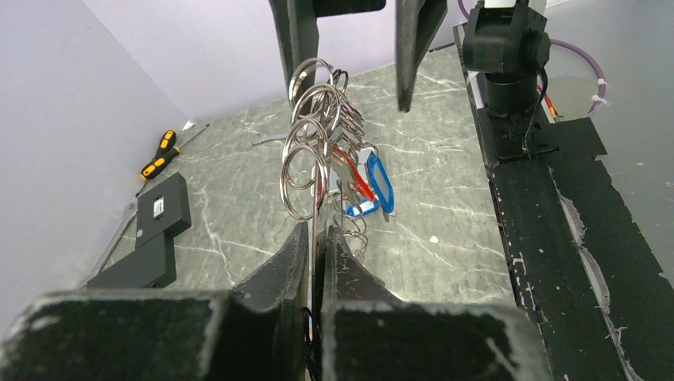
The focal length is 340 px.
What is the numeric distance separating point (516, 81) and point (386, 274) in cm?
28.5

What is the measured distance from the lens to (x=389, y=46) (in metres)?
0.73

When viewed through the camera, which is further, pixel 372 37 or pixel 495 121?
pixel 372 37

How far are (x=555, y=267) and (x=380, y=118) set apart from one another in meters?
0.36

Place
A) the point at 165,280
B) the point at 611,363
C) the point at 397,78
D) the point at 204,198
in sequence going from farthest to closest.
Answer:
1. the point at 204,198
2. the point at 165,280
3. the point at 611,363
4. the point at 397,78

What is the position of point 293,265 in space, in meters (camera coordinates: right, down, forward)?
(-0.012, 0.021, 0.098)

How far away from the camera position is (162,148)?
832mm

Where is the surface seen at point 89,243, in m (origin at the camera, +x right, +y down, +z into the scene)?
(-0.478, 0.098, 0.658)

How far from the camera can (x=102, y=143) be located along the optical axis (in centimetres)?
71.6

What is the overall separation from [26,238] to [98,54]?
41.5 centimetres

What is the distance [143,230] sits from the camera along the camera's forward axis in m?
0.62

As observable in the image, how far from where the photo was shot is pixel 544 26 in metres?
0.39

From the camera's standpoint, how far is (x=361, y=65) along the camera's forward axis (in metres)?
0.77

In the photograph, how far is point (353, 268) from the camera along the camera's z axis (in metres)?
0.10

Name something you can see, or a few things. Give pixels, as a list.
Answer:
- blue-headed key [382, 182]

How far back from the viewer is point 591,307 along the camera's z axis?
301mm

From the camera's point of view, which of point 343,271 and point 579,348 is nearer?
point 343,271

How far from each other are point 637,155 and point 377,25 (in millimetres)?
507
